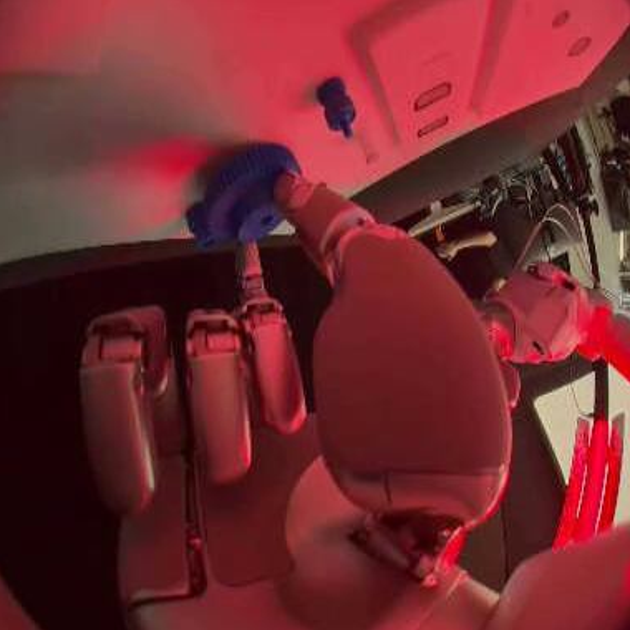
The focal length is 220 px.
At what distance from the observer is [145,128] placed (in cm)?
5.7

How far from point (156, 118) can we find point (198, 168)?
39 mm

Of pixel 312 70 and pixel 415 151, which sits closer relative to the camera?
pixel 312 70

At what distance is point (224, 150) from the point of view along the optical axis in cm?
9.2

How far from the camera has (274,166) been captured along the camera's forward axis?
0.347 feet

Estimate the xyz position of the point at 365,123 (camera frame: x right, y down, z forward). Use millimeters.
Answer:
(32, -93, 114)

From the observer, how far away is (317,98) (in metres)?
0.08

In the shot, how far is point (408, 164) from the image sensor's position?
0.668 feet

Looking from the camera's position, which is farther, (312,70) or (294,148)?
(294,148)

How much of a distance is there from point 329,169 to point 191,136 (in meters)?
0.11

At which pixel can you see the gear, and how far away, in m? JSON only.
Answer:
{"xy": [241, 194], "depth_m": 0.111}

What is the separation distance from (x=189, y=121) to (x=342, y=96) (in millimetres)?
65

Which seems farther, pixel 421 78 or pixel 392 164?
pixel 392 164

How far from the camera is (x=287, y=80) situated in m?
0.07

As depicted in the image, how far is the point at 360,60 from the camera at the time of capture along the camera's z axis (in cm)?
6.8

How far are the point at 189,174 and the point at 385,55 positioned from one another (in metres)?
0.10

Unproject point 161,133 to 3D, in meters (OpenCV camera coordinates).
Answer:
(-0.061, -0.056, 0.064)

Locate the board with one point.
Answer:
[214, 42]

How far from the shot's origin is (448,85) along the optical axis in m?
0.08
